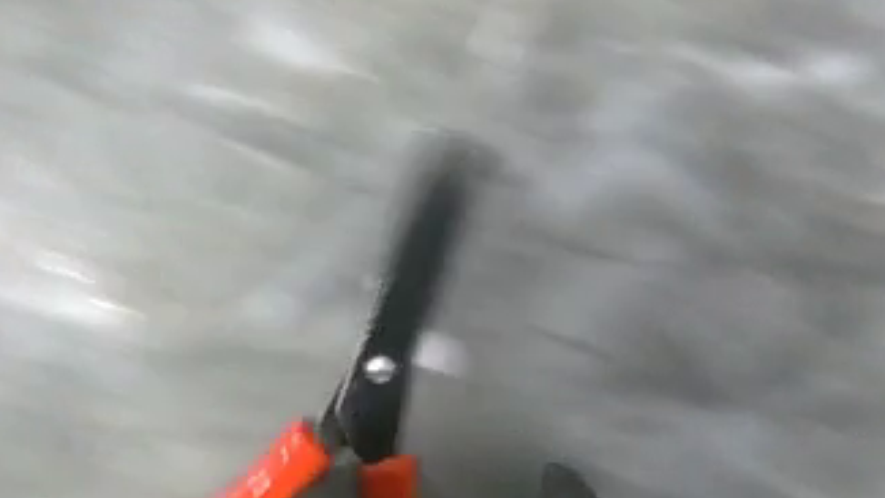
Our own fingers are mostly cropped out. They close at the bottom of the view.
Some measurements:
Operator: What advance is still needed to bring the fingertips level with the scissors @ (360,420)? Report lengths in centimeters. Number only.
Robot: 0.6
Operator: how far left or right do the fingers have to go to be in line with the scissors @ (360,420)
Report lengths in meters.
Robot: 0.012 to the left
